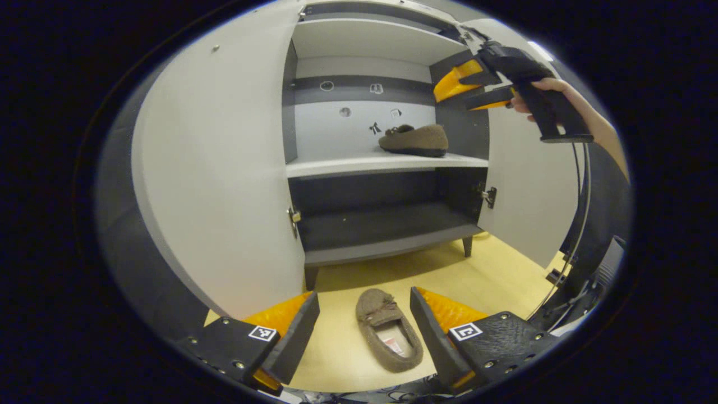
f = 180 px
[request] Tell me the distance from the viewpoint to the dark bottom shelf. Answer in a sentence.
[reply] From the lens, the dark bottom shelf is about 46.4 cm away.
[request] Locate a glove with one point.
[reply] I don't see any glove in this image.
[request] Which is farther out, the surface at x=316, y=226 or the surface at x=418, y=140? Answer in a sentence.
[reply] Out of the surface at x=316, y=226 and the surface at x=418, y=140, the one further from the camera is the surface at x=316, y=226.
[request] Let me know the depth of the surface at x=428, y=86. Answer in a sentence.
[reply] From the viewpoint of this photo, the surface at x=428, y=86 is 47.7 cm away.
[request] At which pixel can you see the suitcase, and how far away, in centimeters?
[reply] I don't see any suitcase in this image.
